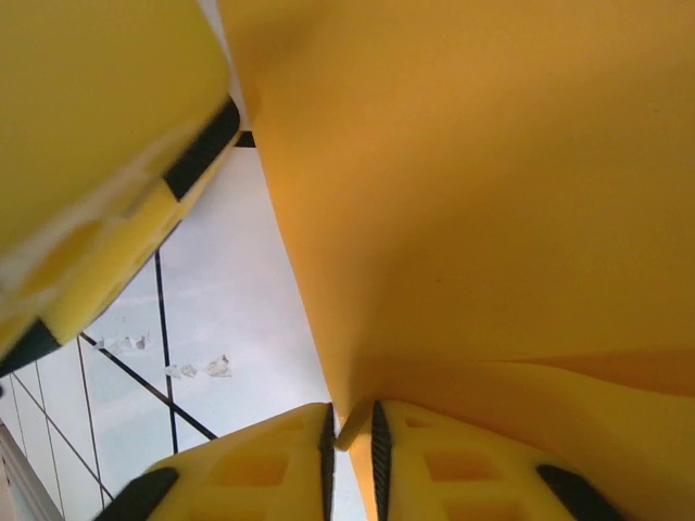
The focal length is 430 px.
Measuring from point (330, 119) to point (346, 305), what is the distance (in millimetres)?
39

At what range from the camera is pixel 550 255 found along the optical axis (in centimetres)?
6.5

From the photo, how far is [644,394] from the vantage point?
60mm

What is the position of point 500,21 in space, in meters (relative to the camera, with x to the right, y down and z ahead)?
(0.023, -0.036, 0.063)

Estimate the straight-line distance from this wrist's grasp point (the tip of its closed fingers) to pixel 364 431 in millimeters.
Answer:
6

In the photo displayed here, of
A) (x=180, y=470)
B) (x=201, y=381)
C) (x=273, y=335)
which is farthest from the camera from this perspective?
(x=201, y=381)

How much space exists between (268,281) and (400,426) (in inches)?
2.06

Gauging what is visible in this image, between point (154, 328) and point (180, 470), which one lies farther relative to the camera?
point (154, 328)

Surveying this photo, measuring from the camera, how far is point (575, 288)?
0.209 feet

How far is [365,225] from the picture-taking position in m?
0.087

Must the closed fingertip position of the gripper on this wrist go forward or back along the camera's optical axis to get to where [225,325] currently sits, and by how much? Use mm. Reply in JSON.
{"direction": "forward", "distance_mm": 36}

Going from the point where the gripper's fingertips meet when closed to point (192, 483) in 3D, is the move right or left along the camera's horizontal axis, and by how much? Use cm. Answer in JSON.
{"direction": "left", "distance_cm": 2.4}

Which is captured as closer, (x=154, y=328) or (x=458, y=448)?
(x=458, y=448)

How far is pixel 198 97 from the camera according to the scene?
46 millimetres

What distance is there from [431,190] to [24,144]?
0.194 ft

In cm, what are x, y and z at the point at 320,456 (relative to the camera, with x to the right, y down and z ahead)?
(-0.5, 3.3, 7.4)

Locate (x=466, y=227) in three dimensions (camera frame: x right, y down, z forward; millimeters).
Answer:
(20, -6, 73)

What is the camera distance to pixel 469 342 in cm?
7.7

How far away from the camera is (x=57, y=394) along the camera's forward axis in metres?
0.283

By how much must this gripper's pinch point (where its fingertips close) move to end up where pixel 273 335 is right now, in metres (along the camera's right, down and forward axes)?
(-0.022, -0.016, 0.021)

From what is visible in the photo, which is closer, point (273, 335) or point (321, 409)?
point (321, 409)

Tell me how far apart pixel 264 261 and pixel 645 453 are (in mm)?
86

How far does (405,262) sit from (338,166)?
2.5 centimetres

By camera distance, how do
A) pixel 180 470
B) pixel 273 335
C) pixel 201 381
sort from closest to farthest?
pixel 180 470
pixel 273 335
pixel 201 381

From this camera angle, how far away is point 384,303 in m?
0.088

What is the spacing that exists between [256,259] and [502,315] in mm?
65

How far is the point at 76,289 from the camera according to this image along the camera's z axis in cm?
8.6
